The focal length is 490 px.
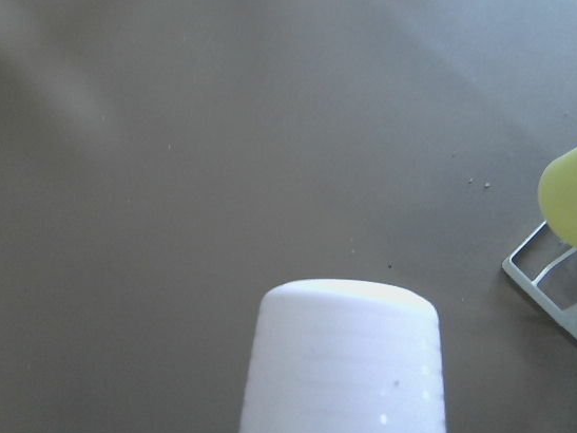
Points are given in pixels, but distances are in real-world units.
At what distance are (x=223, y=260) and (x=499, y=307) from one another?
0.228m

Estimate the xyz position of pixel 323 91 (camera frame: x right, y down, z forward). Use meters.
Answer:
(0.034, -0.123, 0.478)

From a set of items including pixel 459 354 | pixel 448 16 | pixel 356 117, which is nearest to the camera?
pixel 459 354

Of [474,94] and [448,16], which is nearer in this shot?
[474,94]

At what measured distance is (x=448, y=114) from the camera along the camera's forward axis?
47.0 centimetres

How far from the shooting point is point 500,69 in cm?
49.4

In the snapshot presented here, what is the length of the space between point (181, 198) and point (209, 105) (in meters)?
0.100

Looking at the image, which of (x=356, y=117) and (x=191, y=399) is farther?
(x=356, y=117)

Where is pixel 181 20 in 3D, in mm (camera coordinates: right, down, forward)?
(-111, -203, 508)

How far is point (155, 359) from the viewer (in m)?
0.374

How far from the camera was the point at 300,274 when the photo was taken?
0.403 metres

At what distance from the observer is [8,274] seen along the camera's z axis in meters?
0.398

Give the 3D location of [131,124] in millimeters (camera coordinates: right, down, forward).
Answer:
(-145, -86, 457)

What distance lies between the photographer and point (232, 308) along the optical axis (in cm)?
39.0

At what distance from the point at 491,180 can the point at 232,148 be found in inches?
9.36

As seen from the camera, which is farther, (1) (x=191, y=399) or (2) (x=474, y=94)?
(2) (x=474, y=94)

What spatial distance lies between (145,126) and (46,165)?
91 millimetres

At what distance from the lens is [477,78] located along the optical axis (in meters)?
0.489

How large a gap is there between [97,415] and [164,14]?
385 millimetres

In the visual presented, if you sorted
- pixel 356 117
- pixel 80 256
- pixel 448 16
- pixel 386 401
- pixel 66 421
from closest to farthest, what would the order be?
pixel 386 401, pixel 66 421, pixel 80 256, pixel 356 117, pixel 448 16

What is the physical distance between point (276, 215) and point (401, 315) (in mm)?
292

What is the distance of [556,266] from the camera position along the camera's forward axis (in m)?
0.409

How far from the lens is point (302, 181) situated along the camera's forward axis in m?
0.438
